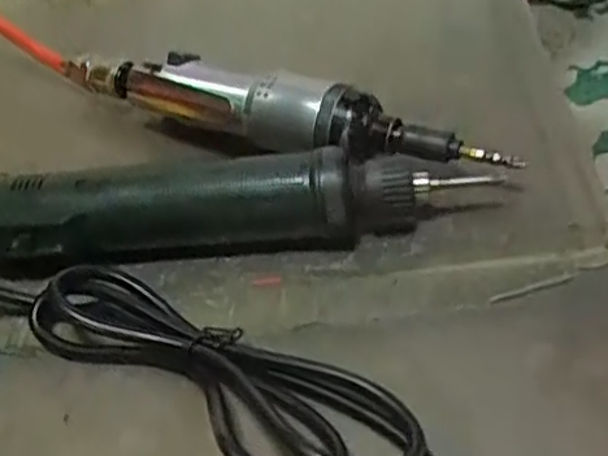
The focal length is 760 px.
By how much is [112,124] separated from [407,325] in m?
0.241

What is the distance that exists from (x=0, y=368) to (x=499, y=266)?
221mm

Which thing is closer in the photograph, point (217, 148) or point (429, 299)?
point (429, 299)

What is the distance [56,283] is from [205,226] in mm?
73

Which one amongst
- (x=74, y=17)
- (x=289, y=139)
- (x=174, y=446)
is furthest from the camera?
(x=74, y=17)

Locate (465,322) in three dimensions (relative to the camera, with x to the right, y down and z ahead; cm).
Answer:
(6.7, 3.9, 31.5)

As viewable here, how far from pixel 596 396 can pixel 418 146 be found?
144mm

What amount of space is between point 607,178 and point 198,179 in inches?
49.78

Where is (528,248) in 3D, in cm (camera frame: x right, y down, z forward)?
(10.0, 0.9, 34.0)

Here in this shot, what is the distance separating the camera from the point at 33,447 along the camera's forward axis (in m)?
0.296

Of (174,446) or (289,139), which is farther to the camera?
(289,139)

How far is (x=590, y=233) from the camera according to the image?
34.2 cm

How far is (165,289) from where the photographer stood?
355 mm

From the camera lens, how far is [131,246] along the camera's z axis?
362 mm

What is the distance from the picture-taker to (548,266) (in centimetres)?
32.8

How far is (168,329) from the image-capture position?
31.5 centimetres

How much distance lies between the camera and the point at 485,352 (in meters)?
0.306

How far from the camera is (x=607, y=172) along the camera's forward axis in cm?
146.1

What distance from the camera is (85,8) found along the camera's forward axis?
1.849 feet

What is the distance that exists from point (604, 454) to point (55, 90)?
15.43 inches

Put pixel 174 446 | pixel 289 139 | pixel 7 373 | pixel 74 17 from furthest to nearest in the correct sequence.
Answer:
pixel 74 17 → pixel 289 139 → pixel 7 373 → pixel 174 446

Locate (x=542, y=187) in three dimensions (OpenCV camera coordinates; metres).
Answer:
(0.115, -0.019, 0.367)
